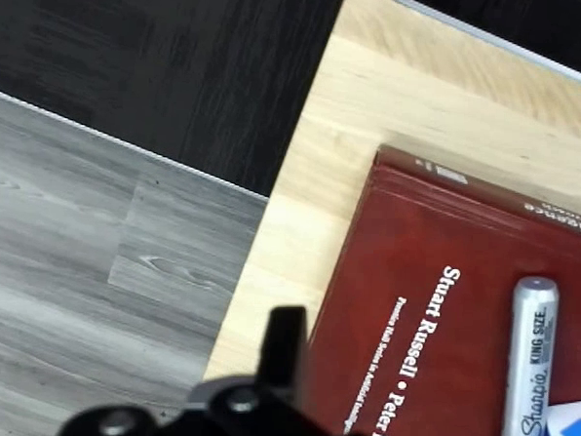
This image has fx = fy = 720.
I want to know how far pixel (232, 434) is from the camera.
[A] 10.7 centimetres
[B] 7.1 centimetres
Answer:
[A]
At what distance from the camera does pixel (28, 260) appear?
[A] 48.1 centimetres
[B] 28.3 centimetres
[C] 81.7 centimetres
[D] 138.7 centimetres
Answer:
[D]
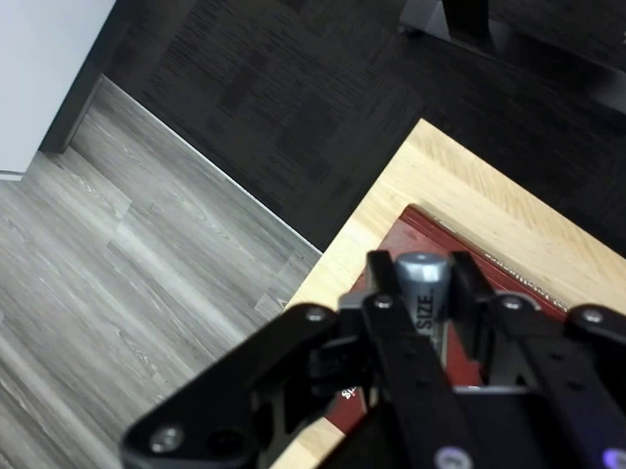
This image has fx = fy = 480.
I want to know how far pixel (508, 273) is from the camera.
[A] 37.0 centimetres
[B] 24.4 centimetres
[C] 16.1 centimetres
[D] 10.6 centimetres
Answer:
[A]
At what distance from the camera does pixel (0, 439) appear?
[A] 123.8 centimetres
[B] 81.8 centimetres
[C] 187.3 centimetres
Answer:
[C]
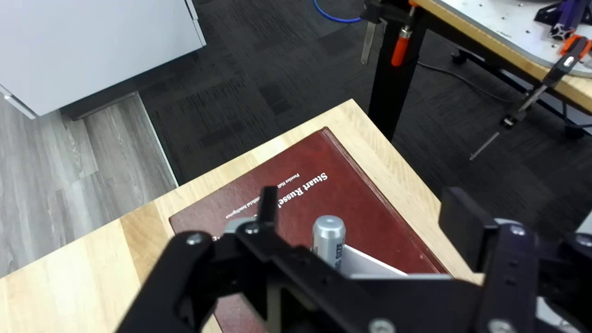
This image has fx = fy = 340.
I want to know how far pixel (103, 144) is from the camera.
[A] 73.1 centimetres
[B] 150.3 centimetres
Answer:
[B]
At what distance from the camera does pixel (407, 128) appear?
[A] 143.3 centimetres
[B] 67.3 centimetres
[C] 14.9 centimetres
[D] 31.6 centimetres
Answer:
[A]
